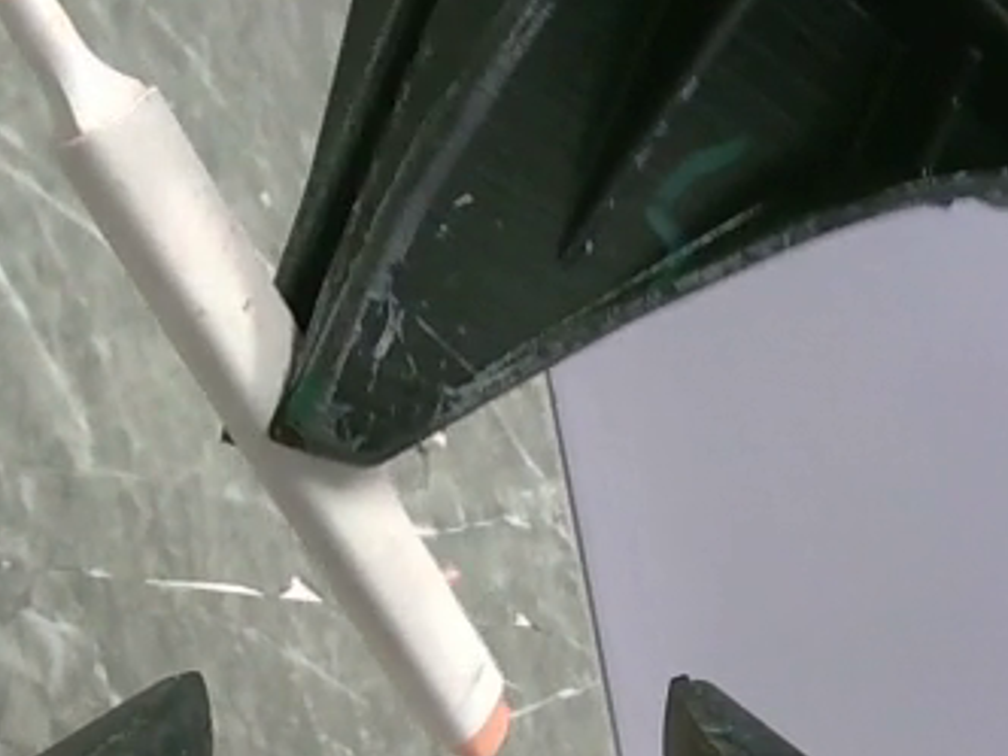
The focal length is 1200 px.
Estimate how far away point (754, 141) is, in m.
0.144
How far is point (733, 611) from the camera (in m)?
0.735
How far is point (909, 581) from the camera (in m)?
0.684
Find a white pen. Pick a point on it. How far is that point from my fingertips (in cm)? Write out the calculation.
Where the fingertips would meet: pixel (429, 704), depth ~ 14.9 cm
White pen: pixel (129, 159), depth ~ 11.5 cm
Ahead = object depth - fingertip depth = 11.5 - 14.9 = -3.4 cm
Right of the fingertips ~ -2.8 cm
Down from the fingertips ~ -5.7 cm
Straight-line distance = sqrt(ahead**2 + right**2 + down**2) = sqrt((-3.4)**2 + (-2.8)**2 + (-5.7)**2) = 7.2 cm
